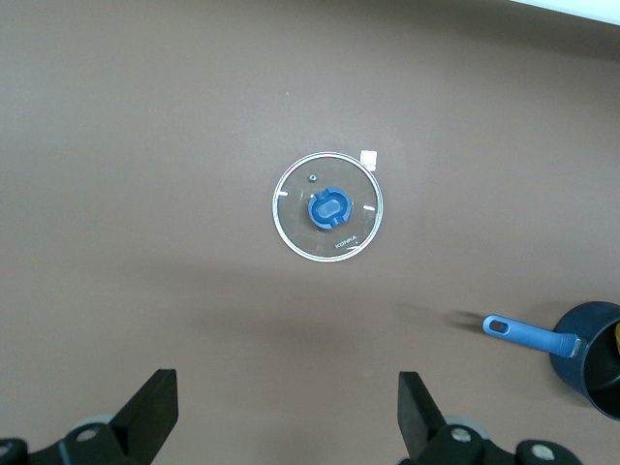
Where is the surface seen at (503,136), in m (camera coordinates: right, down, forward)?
(0.301, -0.159, 0.589)

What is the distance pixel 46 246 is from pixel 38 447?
0.33 meters

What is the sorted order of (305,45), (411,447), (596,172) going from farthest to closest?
(596,172) → (305,45) → (411,447)

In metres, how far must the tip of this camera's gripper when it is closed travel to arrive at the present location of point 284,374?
0.48

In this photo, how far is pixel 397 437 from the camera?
0.64 metres

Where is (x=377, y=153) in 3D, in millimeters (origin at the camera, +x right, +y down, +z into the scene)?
(100, -129, 584)

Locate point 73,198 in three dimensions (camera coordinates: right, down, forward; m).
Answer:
(-0.369, -0.059, 0.573)

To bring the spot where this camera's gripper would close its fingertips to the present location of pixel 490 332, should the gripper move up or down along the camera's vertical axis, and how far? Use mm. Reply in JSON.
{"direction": "down", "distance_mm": 72}

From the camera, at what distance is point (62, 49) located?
549 millimetres

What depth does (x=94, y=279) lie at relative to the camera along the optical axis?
1.926 ft

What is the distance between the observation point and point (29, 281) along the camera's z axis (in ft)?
1.91

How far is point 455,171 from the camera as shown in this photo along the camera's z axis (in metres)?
0.59

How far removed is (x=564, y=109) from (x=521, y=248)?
0.749 ft

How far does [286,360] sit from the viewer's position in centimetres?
61.3

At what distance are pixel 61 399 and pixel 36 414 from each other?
0.05 meters

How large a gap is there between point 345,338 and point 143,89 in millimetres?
497

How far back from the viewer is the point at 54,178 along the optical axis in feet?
1.86

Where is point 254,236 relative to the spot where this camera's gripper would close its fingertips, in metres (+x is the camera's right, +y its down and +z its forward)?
(-0.082, -0.062, 0.426)

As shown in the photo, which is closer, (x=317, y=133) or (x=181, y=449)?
(x=317, y=133)

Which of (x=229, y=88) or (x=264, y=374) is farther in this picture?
(x=264, y=374)

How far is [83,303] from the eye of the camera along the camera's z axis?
590 mm

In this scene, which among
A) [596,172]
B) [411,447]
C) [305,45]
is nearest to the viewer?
[411,447]

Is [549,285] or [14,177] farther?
[549,285]

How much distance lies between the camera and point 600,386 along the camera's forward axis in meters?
0.63

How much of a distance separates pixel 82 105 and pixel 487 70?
620mm

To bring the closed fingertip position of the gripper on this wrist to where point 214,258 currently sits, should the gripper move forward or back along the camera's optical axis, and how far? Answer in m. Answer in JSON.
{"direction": "forward", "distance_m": 0.427}

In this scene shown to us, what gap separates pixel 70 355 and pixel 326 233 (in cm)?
45.6
